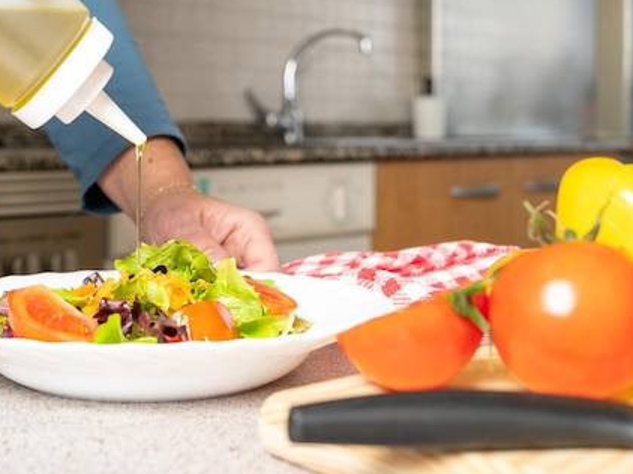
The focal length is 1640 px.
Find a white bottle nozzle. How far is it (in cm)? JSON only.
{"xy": [81, 89], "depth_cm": 78.4}
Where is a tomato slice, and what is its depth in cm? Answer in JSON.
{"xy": [414, 344], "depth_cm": 67.6}
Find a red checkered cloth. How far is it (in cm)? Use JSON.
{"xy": [404, 269], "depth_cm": 101.8}
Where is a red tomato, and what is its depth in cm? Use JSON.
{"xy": [573, 320], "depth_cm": 66.4}
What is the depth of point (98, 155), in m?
1.20
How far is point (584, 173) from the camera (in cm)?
78.1
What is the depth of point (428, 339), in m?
0.68
